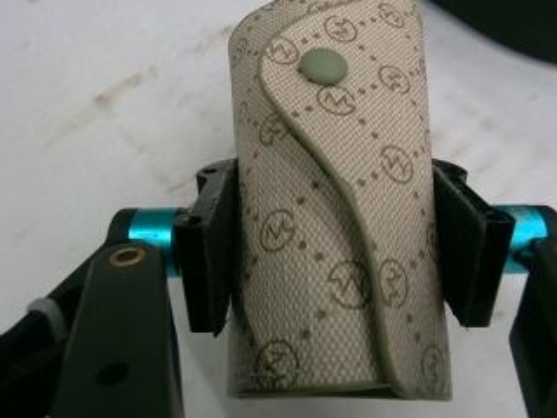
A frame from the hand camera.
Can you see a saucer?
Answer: No.
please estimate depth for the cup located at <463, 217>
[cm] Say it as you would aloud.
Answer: Cup not found.
What is the distance between the camera and the point at <404, 72>? [cm] Say it as you would aloud.
Answer: Nine centimetres.
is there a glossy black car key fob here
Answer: No.
Can you tell how far the point at <261, 164> is from the camera? [cm] Say it as you would aloud.
Answer: Nine centimetres.
